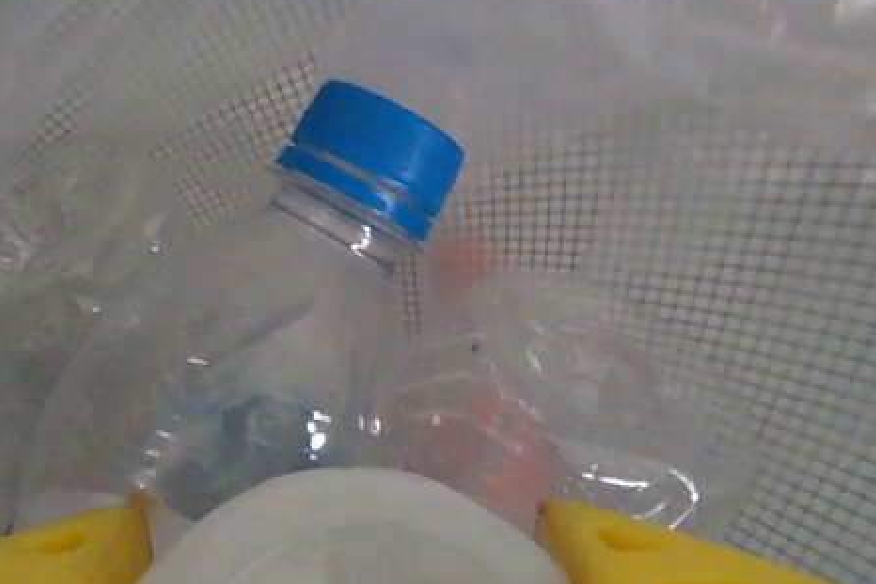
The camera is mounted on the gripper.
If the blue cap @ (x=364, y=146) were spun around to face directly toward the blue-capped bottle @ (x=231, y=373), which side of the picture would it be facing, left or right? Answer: left
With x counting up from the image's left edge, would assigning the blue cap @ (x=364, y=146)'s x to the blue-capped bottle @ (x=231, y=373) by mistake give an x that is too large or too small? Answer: too large
